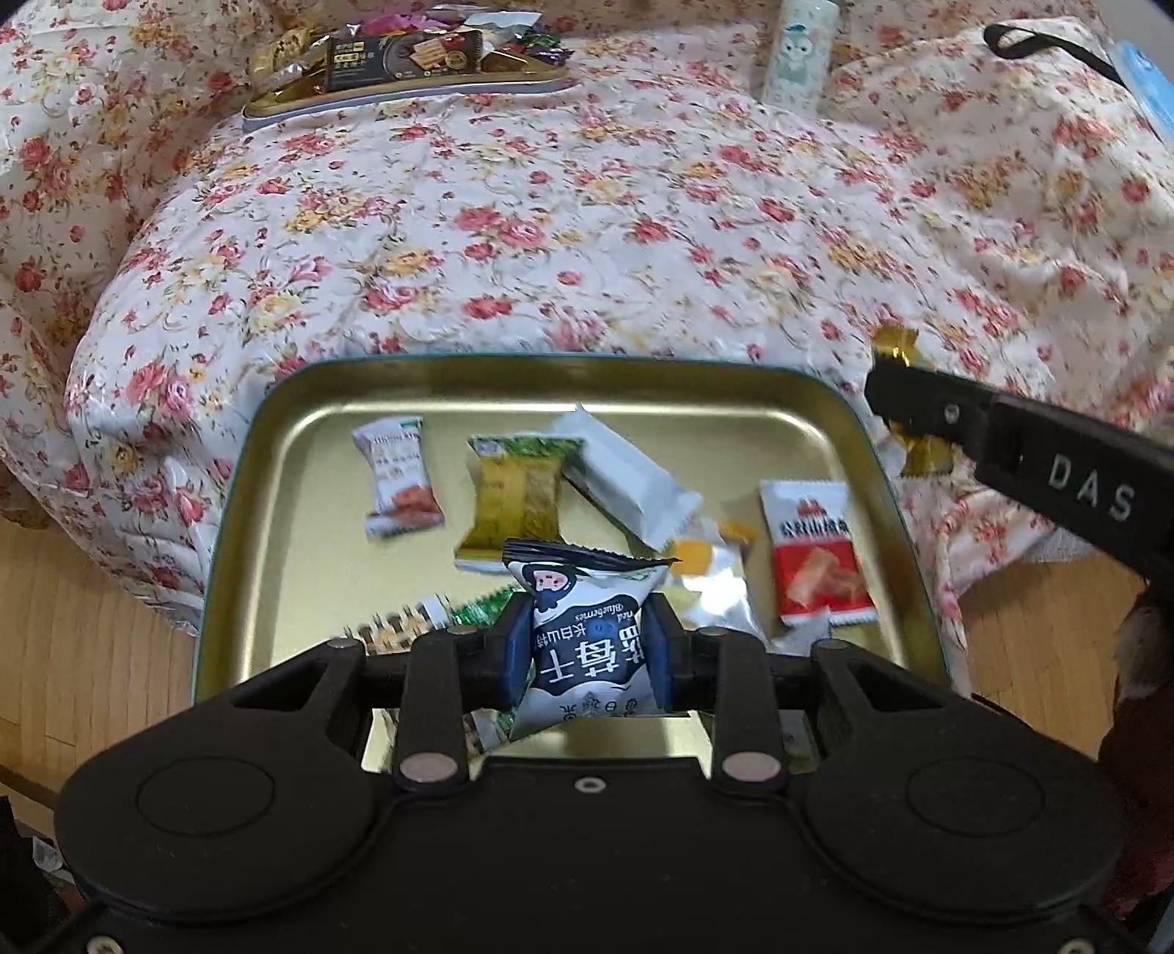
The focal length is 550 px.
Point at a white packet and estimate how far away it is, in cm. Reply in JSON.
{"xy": [613, 472], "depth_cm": 25.0}
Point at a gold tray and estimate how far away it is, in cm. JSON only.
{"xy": [299, 574], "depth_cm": 22.8}
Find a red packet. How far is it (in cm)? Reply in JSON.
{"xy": [817, 571], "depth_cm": 24.2}
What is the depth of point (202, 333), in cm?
25.4
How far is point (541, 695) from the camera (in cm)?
12.9
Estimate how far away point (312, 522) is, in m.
0.241
